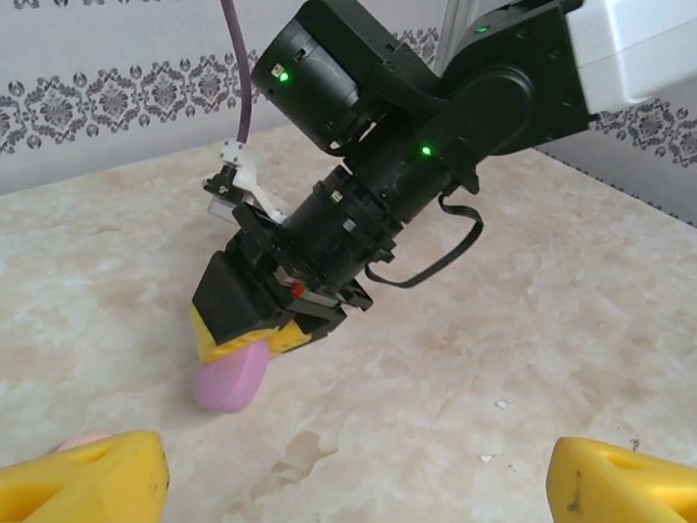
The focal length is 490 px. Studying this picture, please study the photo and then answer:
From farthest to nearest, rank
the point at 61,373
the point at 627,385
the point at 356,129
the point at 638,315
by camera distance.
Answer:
the point at 638,315 → the point at 627,385 → the point at 61,373 → the point at 356,129

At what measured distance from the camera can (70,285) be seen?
0.43 metres

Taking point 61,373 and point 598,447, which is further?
point 61,373

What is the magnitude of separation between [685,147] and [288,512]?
2.273 ft

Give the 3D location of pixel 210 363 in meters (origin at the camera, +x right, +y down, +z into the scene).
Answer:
(-0.090, 0.067, 0.319)

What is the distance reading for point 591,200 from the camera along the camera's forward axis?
648mm

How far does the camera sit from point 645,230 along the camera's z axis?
604 mm

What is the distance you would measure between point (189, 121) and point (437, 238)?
34.9 centimetres

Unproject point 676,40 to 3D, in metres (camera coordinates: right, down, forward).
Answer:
(0.139, -0.093, 0.208)

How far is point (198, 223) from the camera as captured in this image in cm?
51.5

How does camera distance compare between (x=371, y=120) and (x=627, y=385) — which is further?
(x=627, y=385)

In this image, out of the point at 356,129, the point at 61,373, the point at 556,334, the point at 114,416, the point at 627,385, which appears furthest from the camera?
the point at 556,334

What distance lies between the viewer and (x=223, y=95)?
2.131ft

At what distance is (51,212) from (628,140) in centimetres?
75.6

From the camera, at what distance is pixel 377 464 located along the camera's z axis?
0.33 m

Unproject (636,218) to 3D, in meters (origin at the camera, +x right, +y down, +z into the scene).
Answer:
(0.369, -0.055, 0.624)

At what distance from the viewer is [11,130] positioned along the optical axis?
50.7 centimetres

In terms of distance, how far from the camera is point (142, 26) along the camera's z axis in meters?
0.54

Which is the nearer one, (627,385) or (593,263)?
(627,385)

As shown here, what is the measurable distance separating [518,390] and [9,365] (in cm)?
38.6

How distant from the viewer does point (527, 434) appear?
356 mm

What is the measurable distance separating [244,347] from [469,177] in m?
0.17

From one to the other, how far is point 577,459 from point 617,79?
7.77 inches
